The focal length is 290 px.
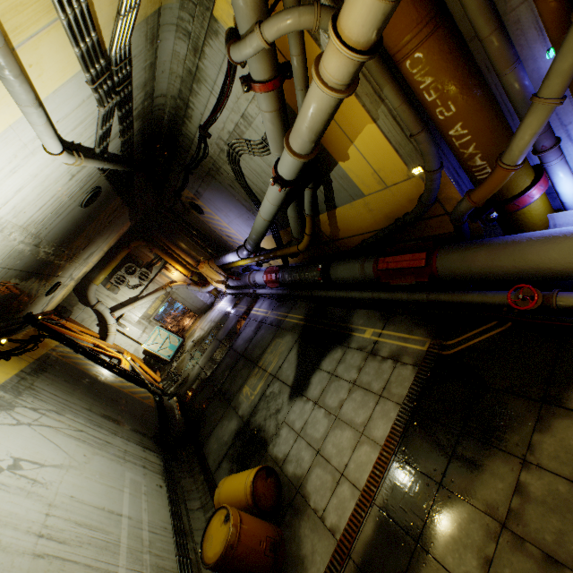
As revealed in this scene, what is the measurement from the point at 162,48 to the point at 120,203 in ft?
25.6

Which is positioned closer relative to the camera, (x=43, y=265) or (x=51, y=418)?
(x=51, y=418)

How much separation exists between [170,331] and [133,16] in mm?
18062

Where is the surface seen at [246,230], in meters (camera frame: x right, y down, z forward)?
(-1.76, -2.47, 12.62)

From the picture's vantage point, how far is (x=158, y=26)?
5.41m

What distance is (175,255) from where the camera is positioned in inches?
739

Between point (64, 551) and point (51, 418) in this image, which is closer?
point (64, 551)

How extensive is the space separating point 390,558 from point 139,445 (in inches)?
285

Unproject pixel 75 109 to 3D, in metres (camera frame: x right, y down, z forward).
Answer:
(-3.75, -3.15, 5.10)

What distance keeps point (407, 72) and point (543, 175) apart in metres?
2.62

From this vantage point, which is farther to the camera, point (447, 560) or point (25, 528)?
point (25, 528)

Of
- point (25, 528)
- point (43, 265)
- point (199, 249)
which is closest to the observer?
point (25, 528)

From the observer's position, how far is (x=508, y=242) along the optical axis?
4.46 meters

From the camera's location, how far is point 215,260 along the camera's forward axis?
1559 centimetres

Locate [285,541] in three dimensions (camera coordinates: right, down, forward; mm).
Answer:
(-23, 4404, 4953)

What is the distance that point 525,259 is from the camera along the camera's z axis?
4.21 meters

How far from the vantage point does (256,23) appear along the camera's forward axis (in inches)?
155

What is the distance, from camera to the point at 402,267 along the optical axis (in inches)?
239

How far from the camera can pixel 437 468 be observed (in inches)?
156

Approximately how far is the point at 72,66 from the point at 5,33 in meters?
1.30

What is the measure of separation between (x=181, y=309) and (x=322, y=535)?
25.7 m

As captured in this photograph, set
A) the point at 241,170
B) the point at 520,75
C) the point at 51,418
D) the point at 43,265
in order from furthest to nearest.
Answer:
the point at 43,265 → the point at 241,170 → the point at 51,418 → the point at 520,75

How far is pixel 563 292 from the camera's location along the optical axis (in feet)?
12.9
